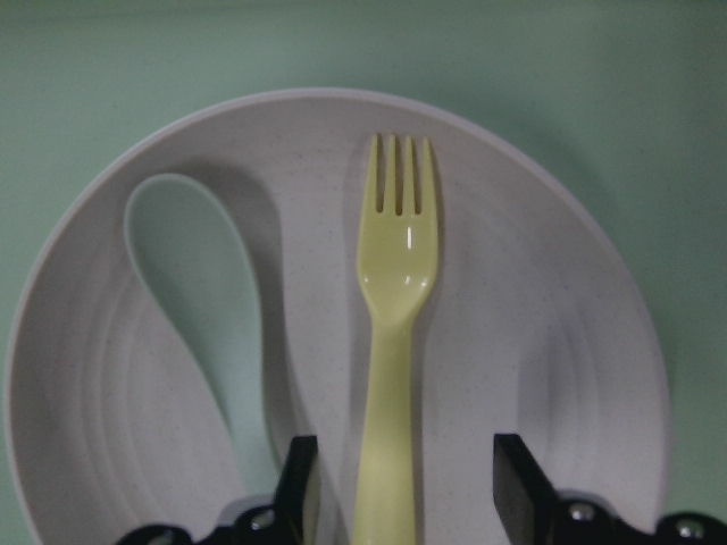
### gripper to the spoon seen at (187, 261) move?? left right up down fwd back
Head 6.9 centimetres left, 6.1 centimetres up and 1.5 centimetres forward.

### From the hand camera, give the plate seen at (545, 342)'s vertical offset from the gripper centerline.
The plate seen at (545, 342) is 3.5 centimetres up.

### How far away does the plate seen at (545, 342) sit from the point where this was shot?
It's 16.7 centimetres away.

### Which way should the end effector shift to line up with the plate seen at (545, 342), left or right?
Right!

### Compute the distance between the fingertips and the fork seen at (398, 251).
About 6.5 centimetres straight-line.

